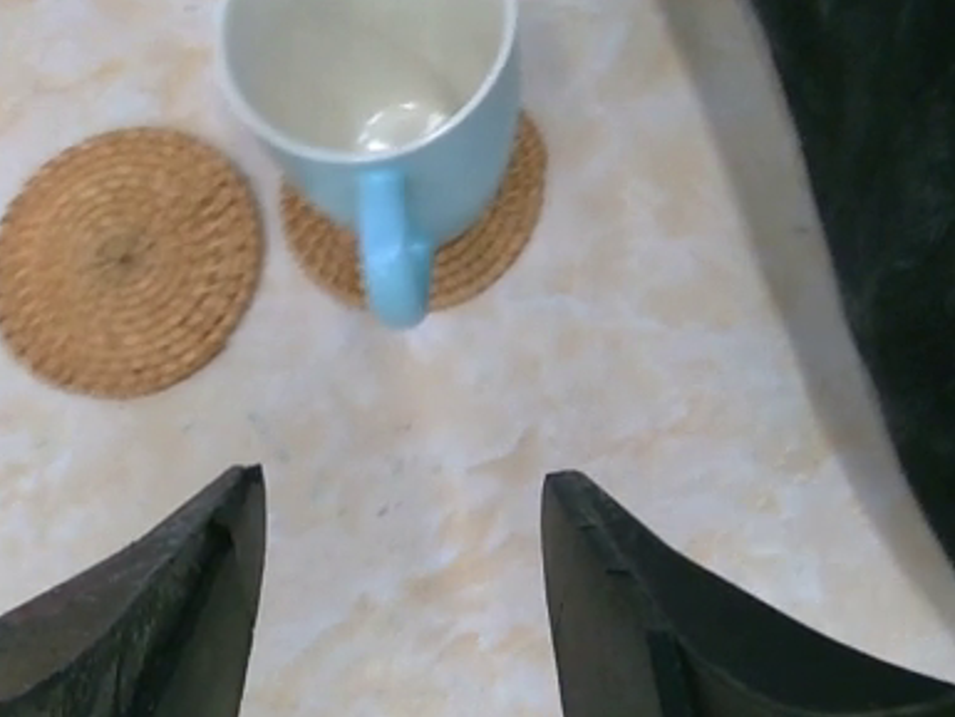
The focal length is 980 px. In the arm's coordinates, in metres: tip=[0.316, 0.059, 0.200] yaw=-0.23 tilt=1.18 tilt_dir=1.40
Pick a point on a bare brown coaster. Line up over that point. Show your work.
Bare brown coaster: at (127, 246)
Where the gripper would land: (495, 577)
Gap right in the picture ~ -0.135 m
Gap up in the picture ~ 0.122 m
Picture right, in the arm's axes = (cos(yaw), sin(yaw)) = (cos(-0.23), sin(-0.23)) = (0.974, -0.228)
Picture up, in the arm's axes = (-sin(yaw), cos(yaw)) = (0.228, 0.974)
Move = gap right * picture right + gap up * picture up = -0.135 * (0.974, -0.228) + 0.122 * (0.228, 0.974) = (-0.104, 0.150) m
Goal = tip + move = (0.316, 0.059) + (-0.104, 0.150) = (0.212, 0.209) m
Length of the move = sqrt((-0.104)**2 + 0.150**2) = 0.183 m
Lined up before the move (within 0.02 m)? 0.183 >= 0.02, so no
